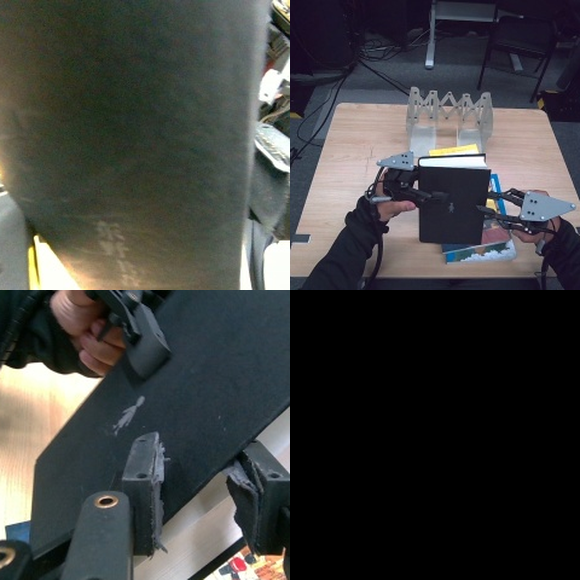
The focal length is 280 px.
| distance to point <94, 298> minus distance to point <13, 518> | -39mm |
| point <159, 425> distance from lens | 149mm |
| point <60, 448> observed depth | 238mm |
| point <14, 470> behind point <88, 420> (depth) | 78mm |
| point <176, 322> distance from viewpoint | 187mm |
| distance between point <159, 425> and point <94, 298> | 135mm |
